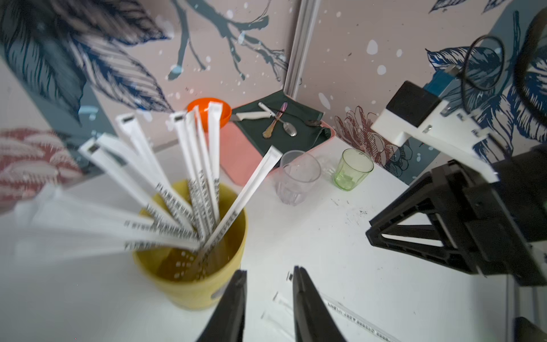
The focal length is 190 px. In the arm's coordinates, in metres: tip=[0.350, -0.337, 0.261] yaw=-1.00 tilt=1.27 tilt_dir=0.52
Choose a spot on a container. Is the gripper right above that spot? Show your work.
Container: at (192, 295)
Where the gripper would land: (242, 340)
Offset right in the image ~ -0.059 m
Offset up in the image ~ 0.020 m
Image right, in the arm's axes = (cos(yaw), sin(yaw)) = (cos(-1.00), sin(-1.00)) = (0.540, -0.841)
Image up, in the arm's axes = (-sin(yaw), cos(yaw)) = (0.841, 0.540)
Move = offset right * image right + offset up * image up = -0.059 * (0.540, -0.841) + 0.020 * (0.841, 0.540) = (-0.015, 0.060) m
New position = tip + move = (0.350, -0.337) + (-0.015, 0.060) = (0.335, -0.277) m
Length of the move = sqrt((-0.015)**2 + 0.060**2) = 0.062 m
Lined up (within 0.02 m)? 0.062 >= 0.02, so no
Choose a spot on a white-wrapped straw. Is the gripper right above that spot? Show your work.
White-wrapped straw: at (215, 107)
Where the gripper would land: (242, 340)
Offset right in the image ~ -0.059 m
Offset up in the image ~ 0.159 m
Image right, in the arm's axes = (cos(yaw), sin(yaw)) = (cos(-1.00), sin(-1.00)) = (0.540, -0.841)
Image up, in the arm's axes = (-sin(yaw), cos(yaw)) = (0.841, 0.540)
Move = offset right * image right + offset up * image up = -0.059 * (0.540, -0.841) + 0.159 * (0.841, 0.540) = (0.102, 0.135) m
New position = tip + move = (0.350, -0.337) + (0.102, 0.135) = (0.452, -0.202) m
Length of the move = sqrt(0.102**2 + 0.135**2) = 0.169 m
Lined up (within 0.02 m)? 0.169 >= 0.02, so no
